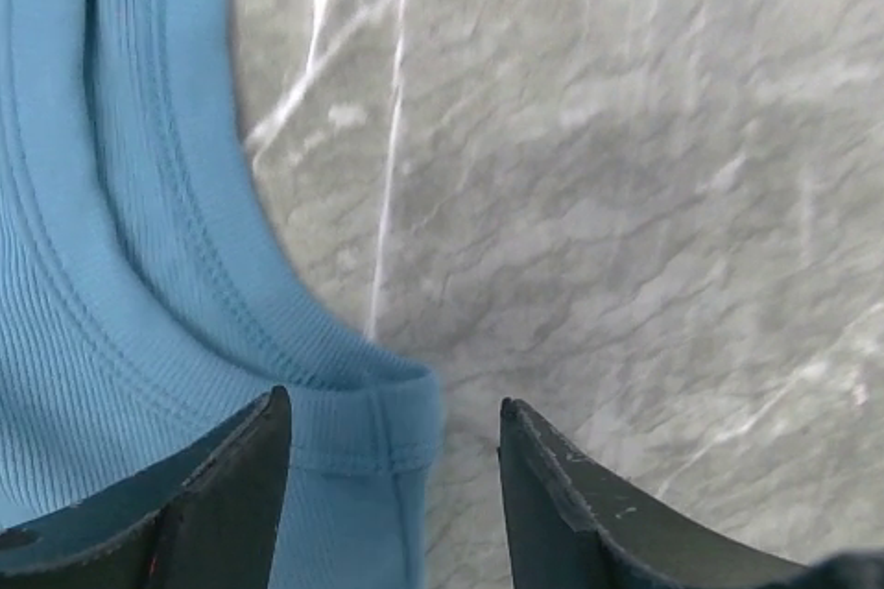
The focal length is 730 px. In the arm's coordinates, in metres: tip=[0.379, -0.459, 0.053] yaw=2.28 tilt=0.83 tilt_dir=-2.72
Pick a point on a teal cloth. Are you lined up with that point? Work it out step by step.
Teal cloth: at (65, 285)
Where the gripper would land if it went straight down: (360, 384)
Error right in the image ≈ -0.066 m
Error up in the image ≈ 0.025 m
Image right, in the arm's axes = (cos(yaw), sin(yaw)) = (cos(2.28), sin(2.28)) = (-0.651, 0.759)
Image up, in the arm's axes = (-sin(yaw), cos(yaw)) = (-0.759, -0.651)
Move = error right * image right + error up * image up = -0.066 * (-0.651, 0.759) + 0.025 * (-0.759, -0.651) = (0.024, -0.066) m
Target = tip + move = (0.379, -0.459) + (0.024, -0.066) = (0.403, -0.525) m
Distance to move = sqrt(0.024^2 + (-0.066)^2) = 0.070 m
Lined up (within 0.02 m)? 0.070 >= 0.02, so no
